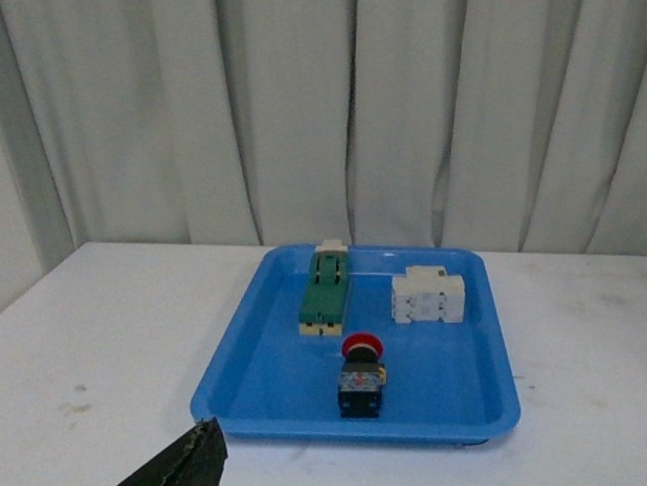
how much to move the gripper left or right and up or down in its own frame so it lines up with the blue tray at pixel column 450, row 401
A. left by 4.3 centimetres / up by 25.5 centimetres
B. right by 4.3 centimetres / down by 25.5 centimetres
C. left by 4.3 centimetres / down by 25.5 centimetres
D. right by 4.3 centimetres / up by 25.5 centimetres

B. right by 4.3 centimetres / down by 25.5 centimetres

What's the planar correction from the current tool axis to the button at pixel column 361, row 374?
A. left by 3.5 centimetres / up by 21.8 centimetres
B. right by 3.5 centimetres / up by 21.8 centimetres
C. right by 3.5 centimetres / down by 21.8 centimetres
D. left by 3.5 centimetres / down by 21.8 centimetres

D. left by 3.5 centimetres / down by 21.8 centimetres

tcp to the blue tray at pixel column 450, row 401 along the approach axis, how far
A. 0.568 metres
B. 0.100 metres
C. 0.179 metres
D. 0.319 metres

D. 0.319 metres

